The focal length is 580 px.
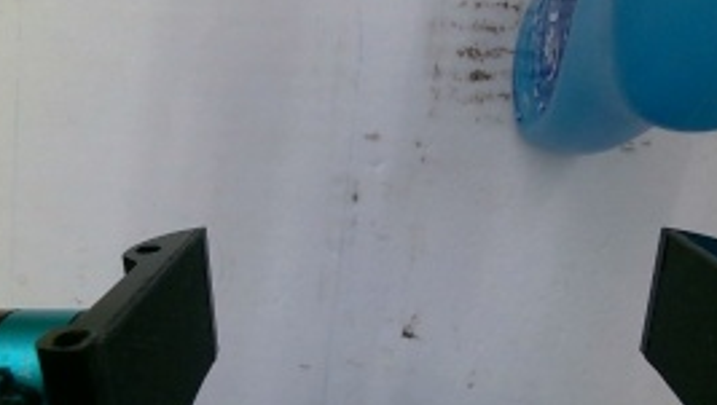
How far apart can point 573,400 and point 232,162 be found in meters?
0.217

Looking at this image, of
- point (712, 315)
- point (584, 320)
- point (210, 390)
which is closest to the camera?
point (712, 315)

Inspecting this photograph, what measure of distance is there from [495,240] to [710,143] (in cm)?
11.5

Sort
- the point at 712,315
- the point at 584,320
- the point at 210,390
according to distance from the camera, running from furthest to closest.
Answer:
the point at 210,390 > the point at 584,320 > the point at 712,315

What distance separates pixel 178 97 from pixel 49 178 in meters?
0.083

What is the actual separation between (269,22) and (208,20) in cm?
3.2

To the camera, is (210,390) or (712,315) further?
(210,390)

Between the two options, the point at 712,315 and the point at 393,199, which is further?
the point at 393,199

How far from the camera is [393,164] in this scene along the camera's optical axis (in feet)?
0.980

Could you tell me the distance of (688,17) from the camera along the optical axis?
127 millimetres

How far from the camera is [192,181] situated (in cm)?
30.9

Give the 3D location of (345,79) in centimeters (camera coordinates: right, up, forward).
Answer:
(-0.6, 6.2, 30.0)

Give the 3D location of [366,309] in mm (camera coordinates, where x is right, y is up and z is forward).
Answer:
(4, -56, 302)

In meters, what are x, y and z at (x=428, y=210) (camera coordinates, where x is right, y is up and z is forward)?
(0.036, -0.004, 0.297)

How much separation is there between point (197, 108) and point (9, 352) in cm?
24.4

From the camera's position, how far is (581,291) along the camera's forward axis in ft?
0.954

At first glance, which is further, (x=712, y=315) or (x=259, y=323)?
(x=259, y=323)

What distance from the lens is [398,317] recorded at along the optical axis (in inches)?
11.83

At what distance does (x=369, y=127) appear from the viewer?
299 mm

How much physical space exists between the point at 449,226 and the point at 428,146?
4.2 cm

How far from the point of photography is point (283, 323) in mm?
307

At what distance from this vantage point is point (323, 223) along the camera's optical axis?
0.303 m

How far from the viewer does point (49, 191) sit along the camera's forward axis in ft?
1.041
